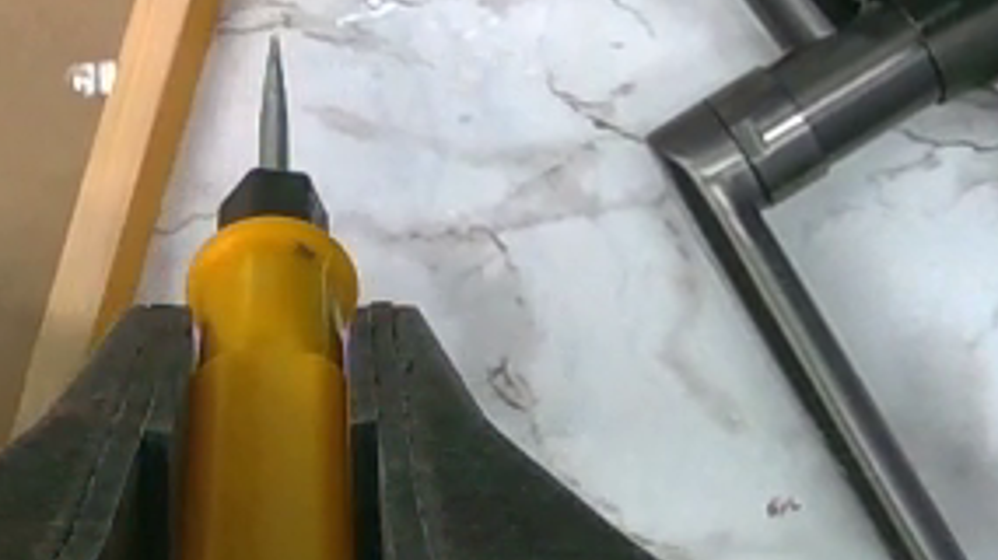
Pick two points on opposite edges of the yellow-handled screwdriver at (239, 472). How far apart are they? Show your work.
True size ≈ 1.4 cm
Opposite edges: (180, 472), (348, 472)
Size in the image = 348 − 180 = 168 px
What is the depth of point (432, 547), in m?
0.09
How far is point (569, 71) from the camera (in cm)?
33.4
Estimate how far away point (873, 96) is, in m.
0.28
